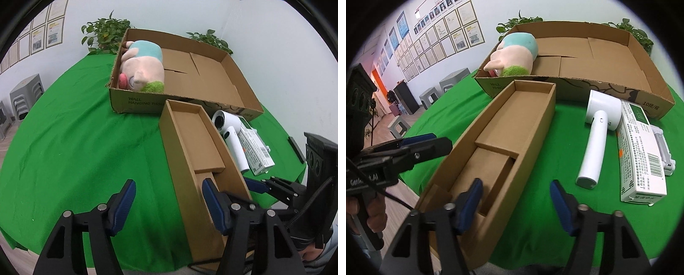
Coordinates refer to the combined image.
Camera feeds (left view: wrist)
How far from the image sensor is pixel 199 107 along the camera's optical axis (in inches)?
9.49

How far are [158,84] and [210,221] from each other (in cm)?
24.0

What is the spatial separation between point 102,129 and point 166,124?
123mm

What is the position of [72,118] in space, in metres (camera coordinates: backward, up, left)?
(-0.216, 0.057, 0.211)

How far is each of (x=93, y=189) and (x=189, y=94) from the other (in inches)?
12.24

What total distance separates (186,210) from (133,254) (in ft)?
0.31

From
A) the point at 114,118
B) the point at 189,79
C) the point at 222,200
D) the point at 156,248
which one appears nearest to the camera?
the point at 222,200

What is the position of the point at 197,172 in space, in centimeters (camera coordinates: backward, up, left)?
(-17.0, -3.6, -3.6)

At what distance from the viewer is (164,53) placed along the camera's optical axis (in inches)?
14.65

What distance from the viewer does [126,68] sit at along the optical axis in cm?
21.7

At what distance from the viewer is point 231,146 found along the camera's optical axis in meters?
0.24

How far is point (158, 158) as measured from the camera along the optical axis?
0.22 metres

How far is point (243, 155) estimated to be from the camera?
226mm

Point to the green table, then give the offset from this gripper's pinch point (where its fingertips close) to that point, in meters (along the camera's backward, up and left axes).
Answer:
(74, 137), offset (-0.063, 0.048, 0.180)

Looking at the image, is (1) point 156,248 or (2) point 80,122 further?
(2) point 80,122

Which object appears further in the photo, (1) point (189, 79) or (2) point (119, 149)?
(1) point (189, 79)

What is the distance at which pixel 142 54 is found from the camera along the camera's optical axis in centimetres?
21.8

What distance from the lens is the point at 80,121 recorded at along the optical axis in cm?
21.6
